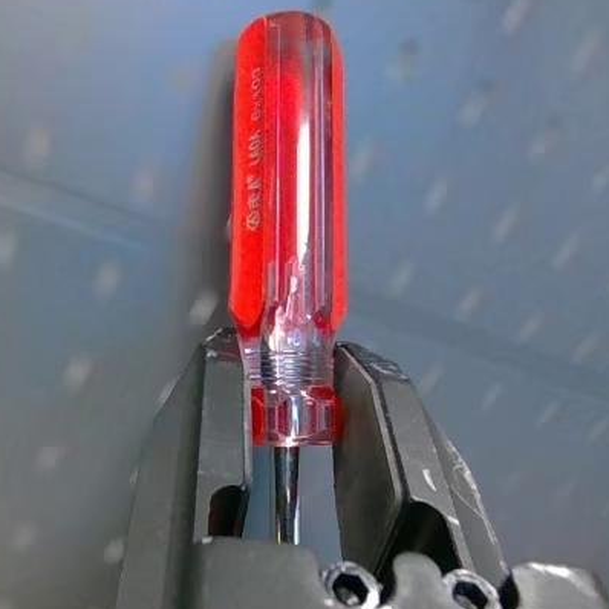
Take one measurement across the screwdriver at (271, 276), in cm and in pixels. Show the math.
True size ≈ 2.3 cm
Edges: (230, 276), (345, 276)
Apparent size = 345 - 230 = 115 px
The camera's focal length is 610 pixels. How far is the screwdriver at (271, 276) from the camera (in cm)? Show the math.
Depth = focal length × true size / apparent size = 610 × 2.3 / 115 = 12.2 cm
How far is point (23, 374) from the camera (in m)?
0.150
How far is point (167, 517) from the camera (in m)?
0.076
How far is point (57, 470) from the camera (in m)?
0.158
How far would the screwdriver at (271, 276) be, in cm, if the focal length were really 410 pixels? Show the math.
Depth = focal length × true size / apparent size = 410 × 2.3 / 115 = 8.2 cm
